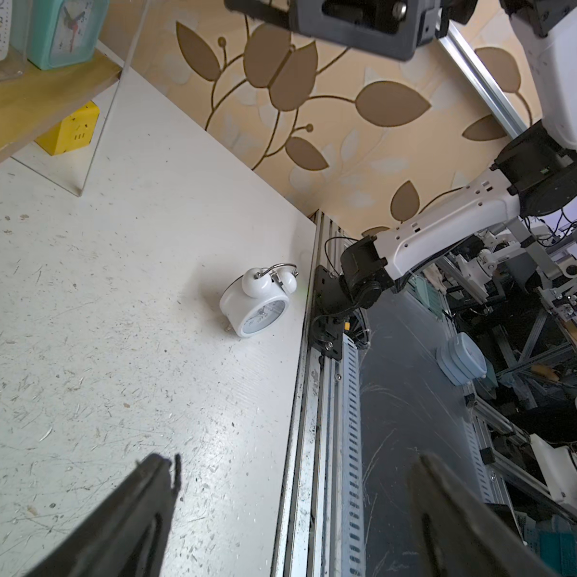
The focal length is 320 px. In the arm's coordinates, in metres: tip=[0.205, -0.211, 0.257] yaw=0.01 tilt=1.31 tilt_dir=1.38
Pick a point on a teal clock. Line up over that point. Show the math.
Teal clock: at (65, 20)
Going straight down, the gripper lands at: (91, 563)
Gap right in the picture ≈ -0.166 m
Gap up in the picture ≈ 0.257 m
Picture right, in the arm's axes = (cos(yaw), sin(yaw)) = (cos(0.01), sin(0.01)) = (1.000, 0.010)
Picture up, in the arm's axes = (-sin(yaw), cos(yaw)) = (-0.010, 1.000)
Move = gap right × picture right + gap up × picture up = -0.166 × (1.000, 0.010) + 0.257 × (-0.010, 1.000) = (-0.169, 0.255) m
New position = tip + move = (0.205, -0.211) + (-0.169, 0.255) = (0.036, 0.044) m
Distance to move = √((-0.169)² + 0.255²) = 0.306 m
Lined up before moving (within 0.02 m)? 0.306 ≥ 0.02, so no
